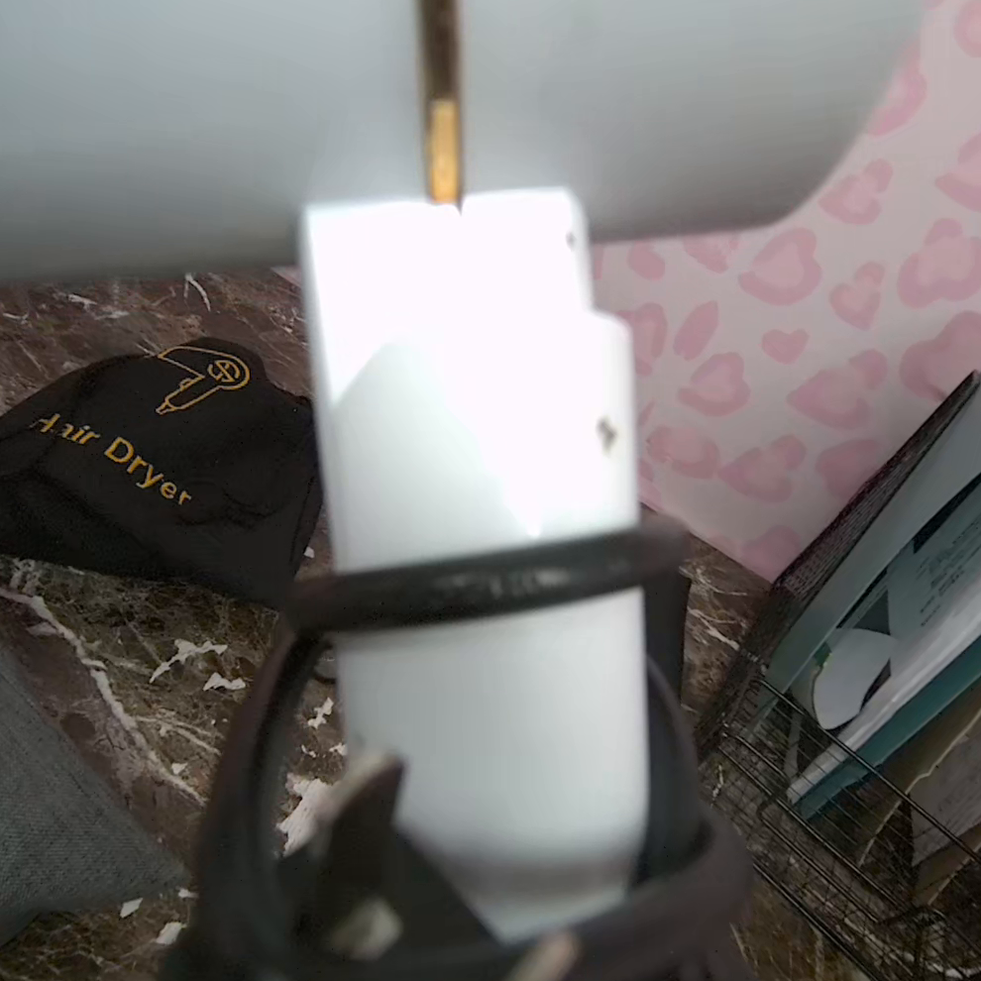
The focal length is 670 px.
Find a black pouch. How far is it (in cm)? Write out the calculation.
Position in the image: (147, 470)
Edge pixels: (93, 569), (135, 355)
Size in the image = √((135 − 93)² + (569 − 355)²) = 218 px
Actual size ≈ 12.1 cm
Distance from the camera = focal length × actual size / size in the image = 670 × 12.1 / 218 = 37.2 cm
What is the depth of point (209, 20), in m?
0.045
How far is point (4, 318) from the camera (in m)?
0.495
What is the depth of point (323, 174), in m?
0.054
